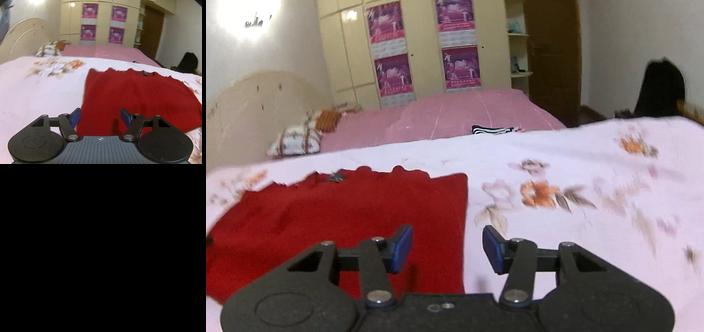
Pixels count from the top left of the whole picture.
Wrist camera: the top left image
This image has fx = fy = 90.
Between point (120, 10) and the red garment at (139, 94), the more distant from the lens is point (120, 10).
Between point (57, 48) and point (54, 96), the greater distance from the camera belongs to point (57, 48).
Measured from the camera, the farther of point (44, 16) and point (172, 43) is point (172, 43).
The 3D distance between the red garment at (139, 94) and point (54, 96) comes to 0.22 meters.
